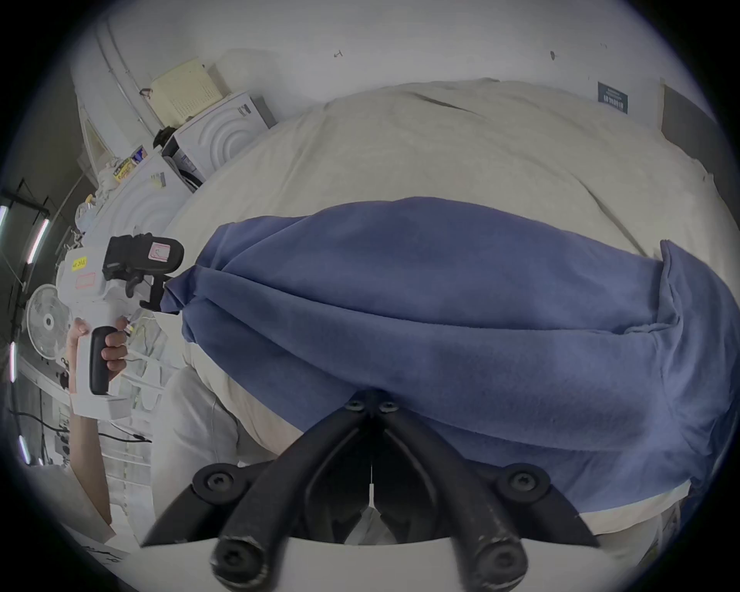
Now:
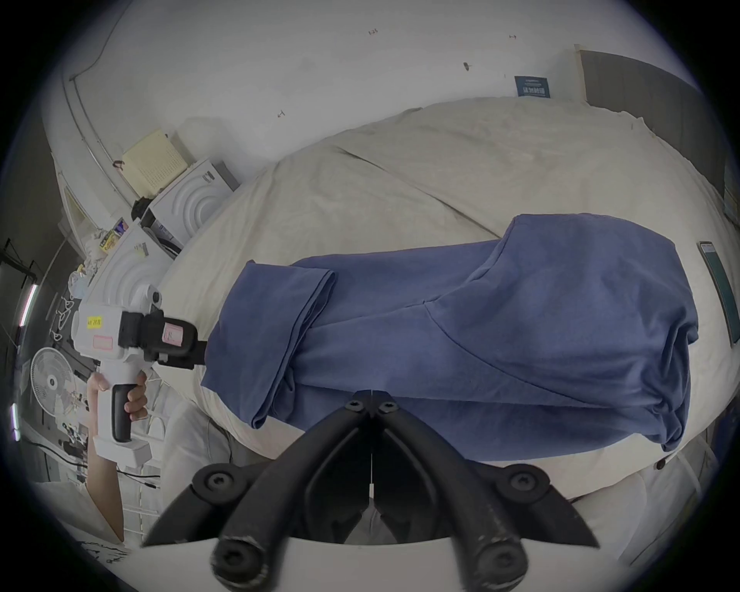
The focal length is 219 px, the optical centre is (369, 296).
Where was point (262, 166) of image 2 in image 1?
[306, 106]
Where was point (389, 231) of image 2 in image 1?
[529, 197]
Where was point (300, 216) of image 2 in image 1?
[380, 149]
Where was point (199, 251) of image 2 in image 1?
[225, 183]
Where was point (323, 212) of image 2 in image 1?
[418, 150]
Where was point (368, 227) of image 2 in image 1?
[497, 183]
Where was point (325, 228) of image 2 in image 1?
[428, 169]
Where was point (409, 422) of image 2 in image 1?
on the gripper
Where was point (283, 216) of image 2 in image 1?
[351, 147]
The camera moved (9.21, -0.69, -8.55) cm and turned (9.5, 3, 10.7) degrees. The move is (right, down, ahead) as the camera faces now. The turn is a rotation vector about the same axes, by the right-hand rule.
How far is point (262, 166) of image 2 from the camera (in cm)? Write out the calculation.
Same point in image 1: (306, 106)
Lens distortion: too large to triangulate
Depth ≈ 118.3 cm
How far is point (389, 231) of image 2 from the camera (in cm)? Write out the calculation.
Same point in image 1: (529, 197)
Lens distortion: too large to triangulate
Depth ≈ 25.1 cm
